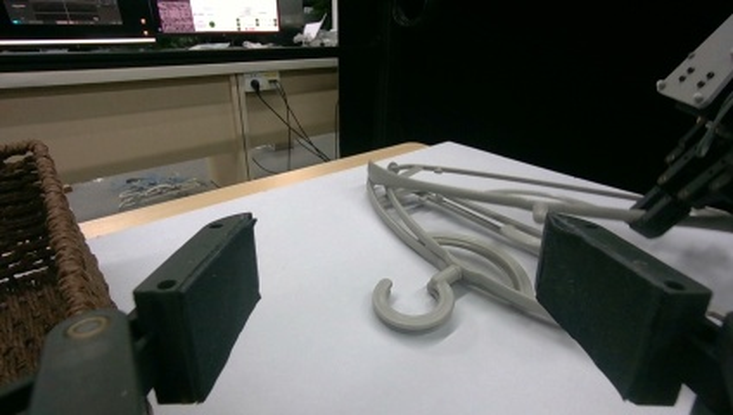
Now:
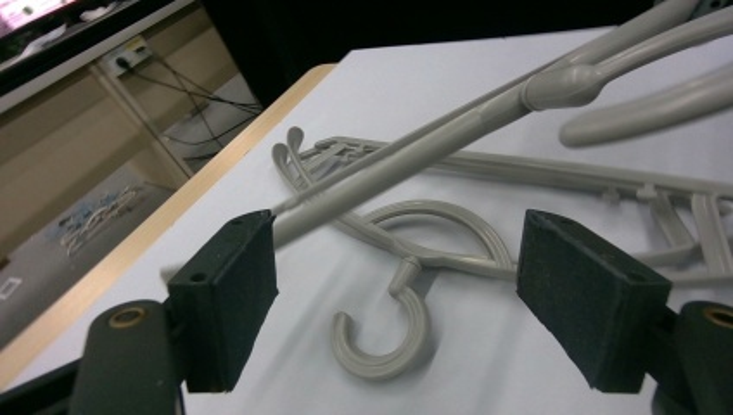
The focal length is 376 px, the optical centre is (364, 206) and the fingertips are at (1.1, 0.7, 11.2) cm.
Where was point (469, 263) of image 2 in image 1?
[499, 285]
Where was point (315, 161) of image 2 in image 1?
[400, 189]
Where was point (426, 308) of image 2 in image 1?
[453, 304]
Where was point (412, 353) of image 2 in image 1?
[434, 323]
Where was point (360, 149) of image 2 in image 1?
[436, 197]
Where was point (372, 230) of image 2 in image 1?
[431, 242]
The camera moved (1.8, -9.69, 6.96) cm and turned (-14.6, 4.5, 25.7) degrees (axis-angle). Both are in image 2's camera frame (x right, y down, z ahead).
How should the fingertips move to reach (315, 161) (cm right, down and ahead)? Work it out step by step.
Match in image 1: (400, 189)
Lens distortion: small
With the camera's turn undone = (400, 189) rotated by (14.6, -4.5, -25.7) degrees = (339, 85)
Disparity in y = 85 - 161 = -76 px
Pixels from centre = 85 - 206 = -121 px
Depth = (focal length · move down - pixels from centre · move ahead) / disparity = (376 · (-9.69) - (-121) · 6.96) / (-76) = (-3643.44 - (-842.16)) / (-76) = -2801.28 / (-76) = 36.9 cm
Right of the camera = (x - centre x) · depth / focal length = (315 - 364) · 36.9 / 376 = -4.8 cm
Down from the camera = (y - centre y) · depth / focal length = (161 - 206) · 36.9 / 376 = -4.4 cm
From the fingertips = (right, down, depth) - fingertips = (-4.8, -4.4, 36.9) - (1.1, 0.7, 11.2) = (-5.9, -5.1, 25.7) cm
If I closed now, would that point be between the fingertips? no
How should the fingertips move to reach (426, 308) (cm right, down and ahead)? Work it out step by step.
Match in image 1: (453, 304)
Lens distortion: small
With the camera's turn undone = (453, 304) rotated by (14.6, -4.5, -25.7) degrees = (433, 169)
Disparity in y = 169 - 308 = -139 px
Pixels from centre = 169 - 206 = -37 px
Depth = (focal length · move down - pixels from centre · move ahead) / disparity = (376 · (-9.69) - (-37) · 6.96) / (-139) = (-3643.44 - (-257.52)) / (-139) = -3385.92 / (-139) = 24.4 cm
Right of the camera = (x - centre x) · depth / focal length = (426 - 364) · 24.4 / 376 = 4.0 cm
Down from the camera = (y - centre y) · depth / focal length = (308 - 206) · 24.4 / 376 = 6.6 cm
From the fingertips = (right, down, depth) - fingertips = (4.0, 6.6, 24.4) - (1.1, 0.7, 11.2) = (2.9, 5.9, 13.2) cm
If I closed now, would that point be between the fingertips? no
